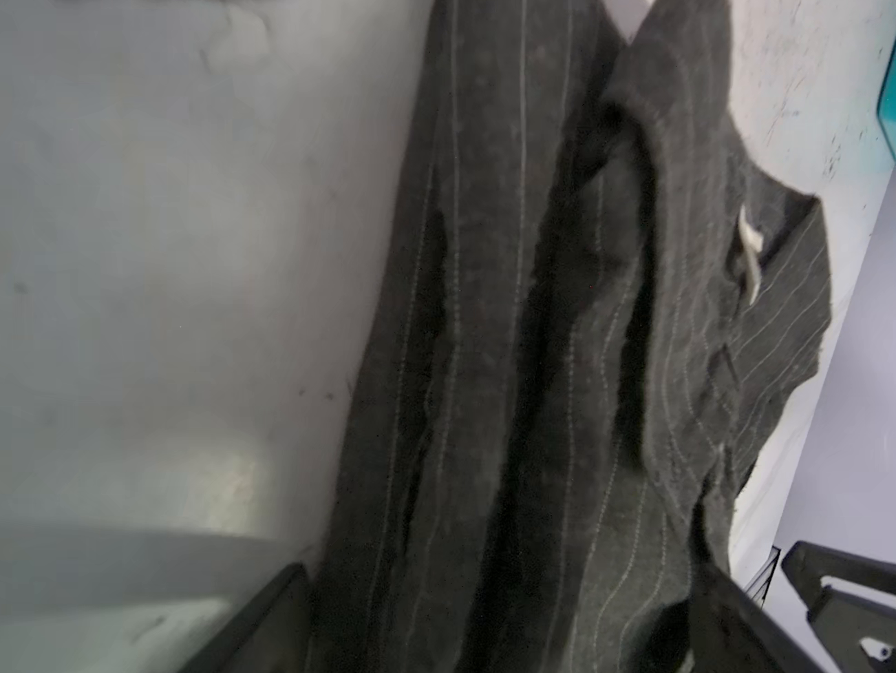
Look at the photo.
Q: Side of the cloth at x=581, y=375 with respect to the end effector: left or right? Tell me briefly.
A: Going by the photo, right.
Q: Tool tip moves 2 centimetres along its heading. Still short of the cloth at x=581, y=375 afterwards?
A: No
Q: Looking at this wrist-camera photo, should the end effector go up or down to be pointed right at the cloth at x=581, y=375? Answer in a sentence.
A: It has to go up to point at the cloth at x=581, y=375.
